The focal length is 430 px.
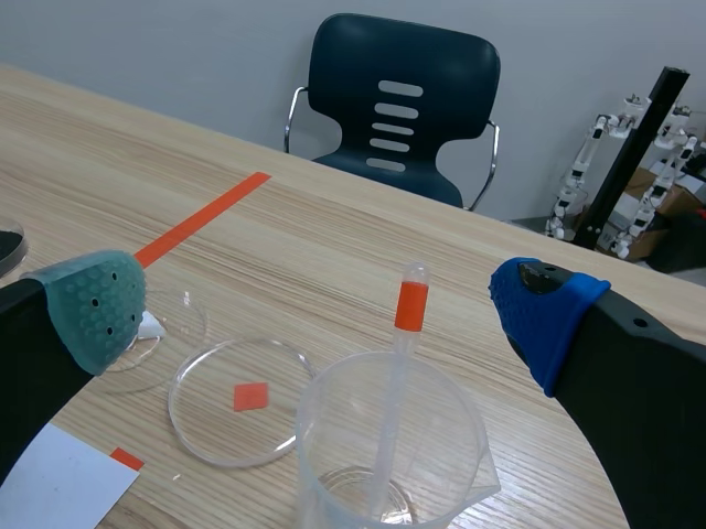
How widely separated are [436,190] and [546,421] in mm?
939

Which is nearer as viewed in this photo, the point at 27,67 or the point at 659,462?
the point at 659,462

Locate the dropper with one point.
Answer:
[399,365]

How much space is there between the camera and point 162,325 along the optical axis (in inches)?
12.04

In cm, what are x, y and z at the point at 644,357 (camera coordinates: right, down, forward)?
(4.6, 1.6, 6.9)

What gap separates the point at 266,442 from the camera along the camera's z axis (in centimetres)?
25.2

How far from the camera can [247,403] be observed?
0.27 m

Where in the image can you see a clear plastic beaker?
[392,442]

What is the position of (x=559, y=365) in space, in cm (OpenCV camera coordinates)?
(4.2, 2.2, 9.1)

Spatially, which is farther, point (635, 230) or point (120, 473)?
point (635, 230)

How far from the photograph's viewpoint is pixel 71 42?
1.03m

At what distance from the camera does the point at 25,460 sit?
226 mm

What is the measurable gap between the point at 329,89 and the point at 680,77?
43.80 inches

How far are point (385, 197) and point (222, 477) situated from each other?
1.133 feet

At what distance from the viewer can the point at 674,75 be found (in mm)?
1322

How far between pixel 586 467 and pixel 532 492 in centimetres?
4.5

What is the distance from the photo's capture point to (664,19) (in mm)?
1316

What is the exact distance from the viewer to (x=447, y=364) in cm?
32.1

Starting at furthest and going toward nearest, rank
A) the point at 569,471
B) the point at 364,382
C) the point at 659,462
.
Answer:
the point at 569,471
the point at 364,382
the point at 659,462
